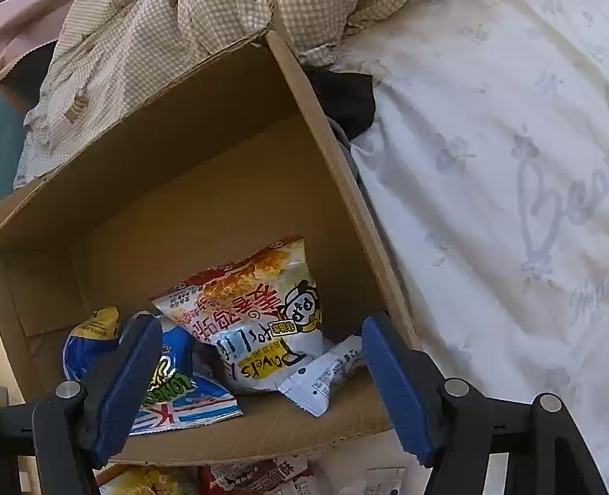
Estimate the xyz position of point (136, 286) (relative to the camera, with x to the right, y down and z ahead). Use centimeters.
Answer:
(-14.2, 3.5, 27.3)

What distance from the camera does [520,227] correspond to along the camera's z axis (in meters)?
0.197

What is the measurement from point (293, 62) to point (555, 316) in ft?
0.668

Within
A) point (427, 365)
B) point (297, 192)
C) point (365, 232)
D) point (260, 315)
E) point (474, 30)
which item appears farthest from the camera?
point (474, 30)

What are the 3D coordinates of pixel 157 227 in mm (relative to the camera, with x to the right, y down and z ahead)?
(-118, -16, 265)

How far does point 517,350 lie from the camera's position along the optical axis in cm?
17.7

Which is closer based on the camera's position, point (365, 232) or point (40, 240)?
point (365, 232)

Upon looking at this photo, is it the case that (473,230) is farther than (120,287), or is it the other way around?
(120,287)

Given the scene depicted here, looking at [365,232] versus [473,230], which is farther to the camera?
[473,230]

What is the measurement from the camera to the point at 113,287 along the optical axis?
0.922ft

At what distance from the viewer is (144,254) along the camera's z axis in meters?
0.269

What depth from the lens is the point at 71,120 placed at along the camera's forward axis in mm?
503

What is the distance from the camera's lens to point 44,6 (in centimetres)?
59.4

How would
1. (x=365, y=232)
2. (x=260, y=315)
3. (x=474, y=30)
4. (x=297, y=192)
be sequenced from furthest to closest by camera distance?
(x=474, y=30), (x=297, y=192), (x=260, y=315), (x=365, y=232)

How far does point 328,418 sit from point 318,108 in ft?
0.488

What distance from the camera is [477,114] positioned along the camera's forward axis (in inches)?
9.21

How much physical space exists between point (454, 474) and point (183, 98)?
184mm

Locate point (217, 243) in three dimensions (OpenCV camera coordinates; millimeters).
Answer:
(-64, -3, 253)

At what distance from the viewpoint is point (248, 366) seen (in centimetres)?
20.3

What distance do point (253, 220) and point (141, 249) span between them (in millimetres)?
105

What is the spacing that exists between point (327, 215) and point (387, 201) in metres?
0.052

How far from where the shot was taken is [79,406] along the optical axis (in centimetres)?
6.5

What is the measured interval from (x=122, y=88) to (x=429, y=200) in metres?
0.432
